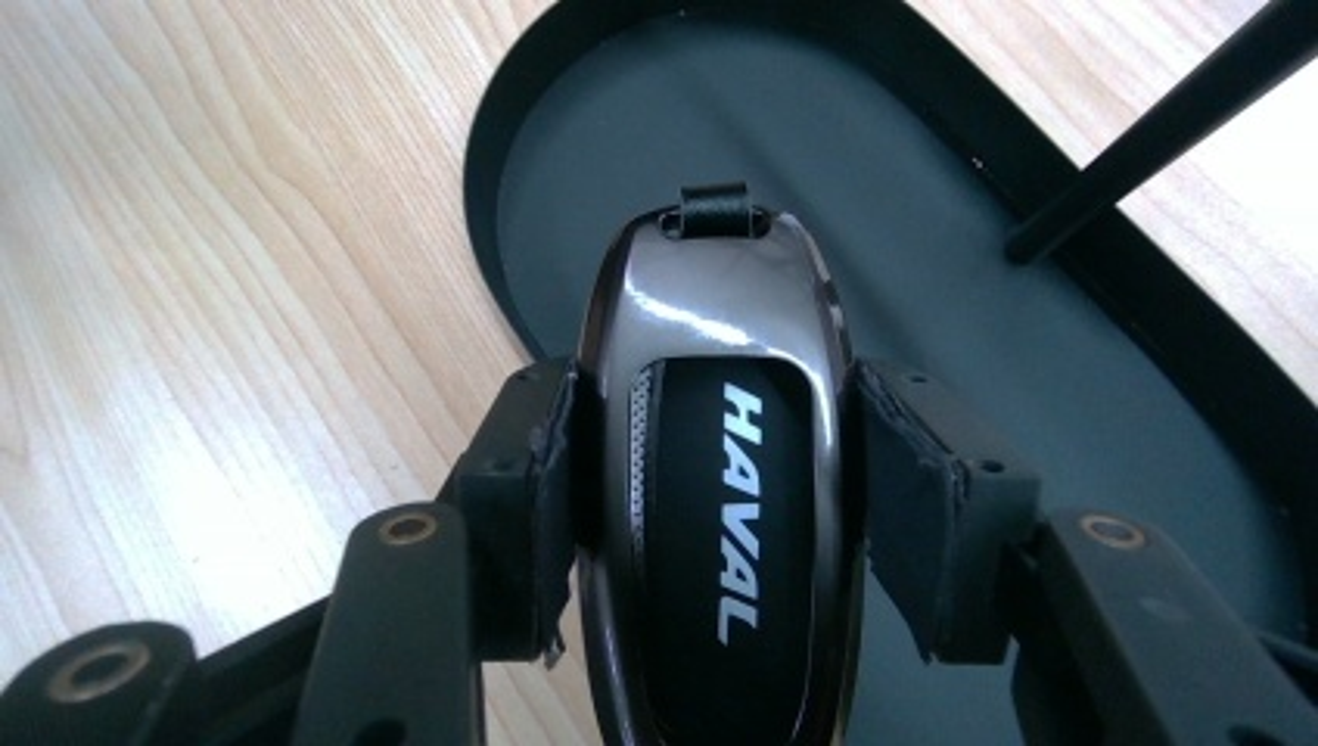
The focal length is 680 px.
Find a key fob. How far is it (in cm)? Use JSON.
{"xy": [719, 545], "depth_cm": 8.4}
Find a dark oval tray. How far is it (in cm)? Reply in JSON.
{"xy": [806, 101], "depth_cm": 22.9}
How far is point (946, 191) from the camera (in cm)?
21.8
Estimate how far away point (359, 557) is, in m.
0.063
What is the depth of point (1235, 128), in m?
0.215
